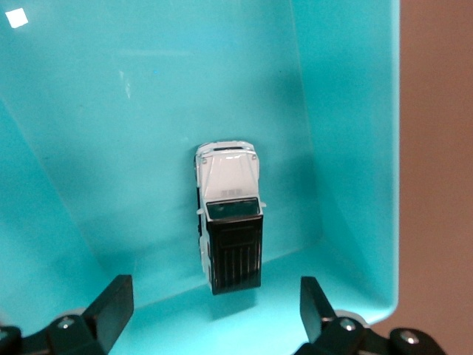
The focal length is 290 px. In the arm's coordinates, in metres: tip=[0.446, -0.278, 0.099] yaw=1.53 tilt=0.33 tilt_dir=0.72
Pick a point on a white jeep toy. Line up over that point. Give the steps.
White jeep toy: at (228, 222)
Where the gripper would land: (204, 230)
Error right in the image ≈ 0.017 m
Error up in the image ≈ 0.008 m
Image right, in the arm's axes = (cos(yaw), sin(yaw)) = (cos(1.53), sin(1.53)) = (0.041, 0.999)
Image up, in the arm's axes = (-sin(yaw), cos(yaw)) = (-0.999, 0.041)
Move = error right × image right + error up × image up = 0.017 × (0.041, 0.999) + 0.008 × (-0.999, 0.041) = (-0.007, 0.017) m
Target = tip + move = (0.446, -0.278) + (-0.007, 0.017) = (0.439, -0.261) m
Distance to move = √((-0.007)² + 0.017²) = 0.018 m
Already lined up (within 0.02 m)? 0.018 < 0.02, so yes
